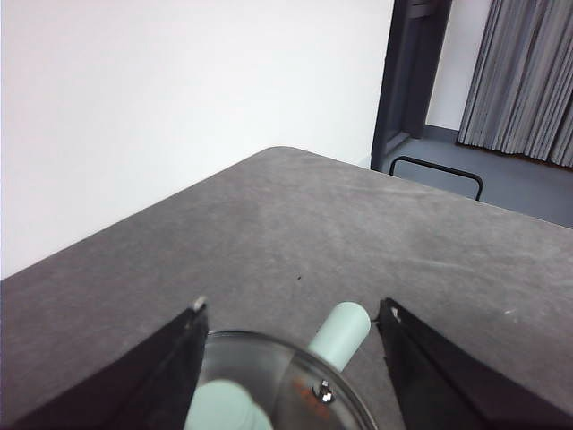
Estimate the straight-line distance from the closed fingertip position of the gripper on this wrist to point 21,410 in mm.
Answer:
354

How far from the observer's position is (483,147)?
3.06m

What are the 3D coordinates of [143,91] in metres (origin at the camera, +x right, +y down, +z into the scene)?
(-0.208, -0.172, 0.568)

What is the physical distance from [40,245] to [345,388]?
0.45 m

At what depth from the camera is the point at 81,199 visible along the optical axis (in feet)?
1.78

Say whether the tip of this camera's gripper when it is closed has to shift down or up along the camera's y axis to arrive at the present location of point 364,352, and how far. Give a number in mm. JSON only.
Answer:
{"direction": "down", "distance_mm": 114}

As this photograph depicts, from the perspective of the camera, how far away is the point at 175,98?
61.8 centimetres

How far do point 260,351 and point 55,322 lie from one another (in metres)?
0.30

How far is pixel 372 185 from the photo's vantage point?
752 mm

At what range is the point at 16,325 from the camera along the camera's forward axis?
1.402ft

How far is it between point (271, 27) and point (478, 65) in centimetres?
254.8

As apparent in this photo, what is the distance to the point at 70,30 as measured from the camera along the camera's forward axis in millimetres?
461

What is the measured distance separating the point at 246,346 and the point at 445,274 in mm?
377

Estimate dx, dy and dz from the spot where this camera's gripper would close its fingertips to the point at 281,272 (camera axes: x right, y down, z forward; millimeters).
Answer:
(-16, 45, 404)

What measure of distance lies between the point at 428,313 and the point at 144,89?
1.562 ft

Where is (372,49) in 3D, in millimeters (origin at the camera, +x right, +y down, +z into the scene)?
(223, -470, 1157)

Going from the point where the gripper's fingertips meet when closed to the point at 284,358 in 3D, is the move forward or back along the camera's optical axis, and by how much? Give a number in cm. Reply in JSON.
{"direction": "forward", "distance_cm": 12.4}

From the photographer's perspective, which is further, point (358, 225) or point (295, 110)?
point (295, 110)

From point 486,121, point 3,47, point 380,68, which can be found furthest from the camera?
point 486,121

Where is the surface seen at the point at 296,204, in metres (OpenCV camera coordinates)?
(0.006, -0.018, 0.678)

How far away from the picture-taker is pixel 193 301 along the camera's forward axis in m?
0.47

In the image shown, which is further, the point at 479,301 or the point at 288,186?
the point at 288,186

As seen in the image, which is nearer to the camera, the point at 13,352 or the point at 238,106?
the point at 13,352

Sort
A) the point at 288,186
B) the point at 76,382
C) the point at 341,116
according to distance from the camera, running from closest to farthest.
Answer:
the point at 76,382, the point at 288,186, the point at 341,116

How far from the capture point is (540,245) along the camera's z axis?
619 mm

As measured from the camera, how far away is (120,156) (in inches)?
22.42

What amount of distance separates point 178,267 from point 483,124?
9.798 ft
